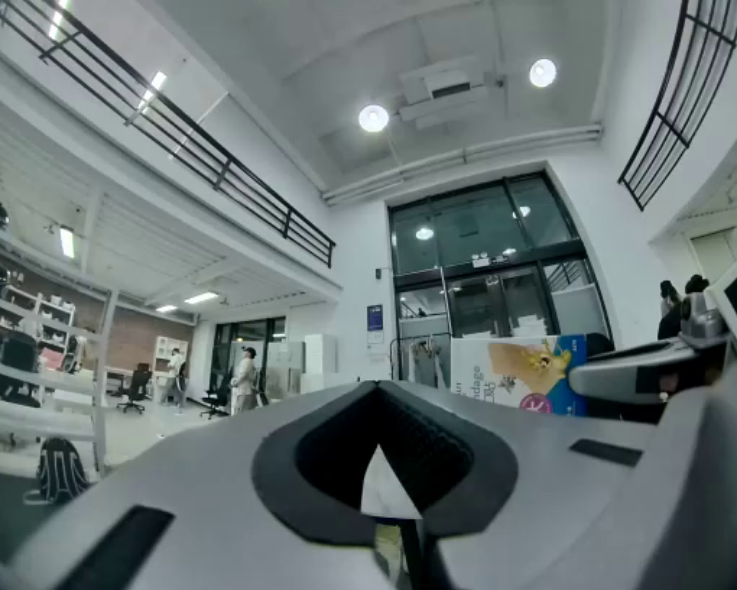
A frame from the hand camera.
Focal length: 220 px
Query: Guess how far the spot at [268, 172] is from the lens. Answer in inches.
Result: Looks like 119.6 inches.
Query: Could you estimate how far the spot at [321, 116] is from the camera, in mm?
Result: Somewhere near 3407 millimeters.
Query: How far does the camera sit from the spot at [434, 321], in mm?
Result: Roughly 3540 millimeters from the viewpoint.
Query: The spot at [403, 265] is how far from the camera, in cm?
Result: I'd estimate 408.9 centimeters.
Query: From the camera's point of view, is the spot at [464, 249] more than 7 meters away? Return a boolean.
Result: false
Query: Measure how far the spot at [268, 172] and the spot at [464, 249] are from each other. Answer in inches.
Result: Around 142.7 inches.
